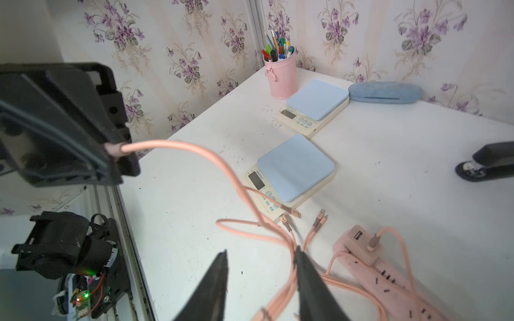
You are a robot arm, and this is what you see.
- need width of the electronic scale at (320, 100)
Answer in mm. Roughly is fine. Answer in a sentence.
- The electronic scale at (320, 100) is approximately 173mm in width.
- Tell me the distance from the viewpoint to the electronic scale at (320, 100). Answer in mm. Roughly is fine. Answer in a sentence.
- The distance from the camera to the electronic scale at (320, 100) is 482mm.
